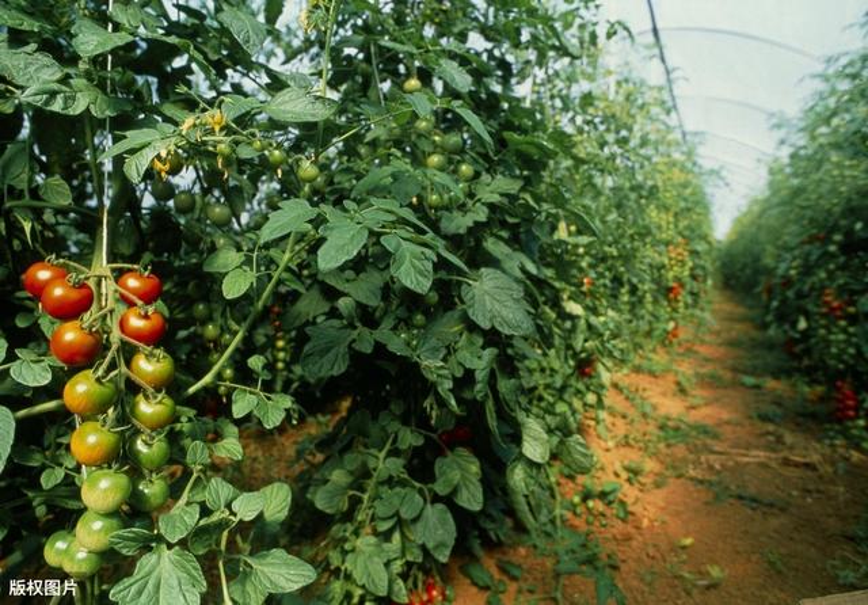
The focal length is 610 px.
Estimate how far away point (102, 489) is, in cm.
33.1
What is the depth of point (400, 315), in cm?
55.1
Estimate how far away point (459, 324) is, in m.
0.54
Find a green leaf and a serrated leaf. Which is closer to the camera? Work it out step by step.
Green leaf: at (278, 571), depth ≈ 36.6 cm
Serrated leaf: at (498, 303), depth ≈ 48.8 cm
Compare the depths: 36.6 < 48.8
Closer: green leaf
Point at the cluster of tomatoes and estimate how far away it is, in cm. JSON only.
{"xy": [107, 406], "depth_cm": 34.3}
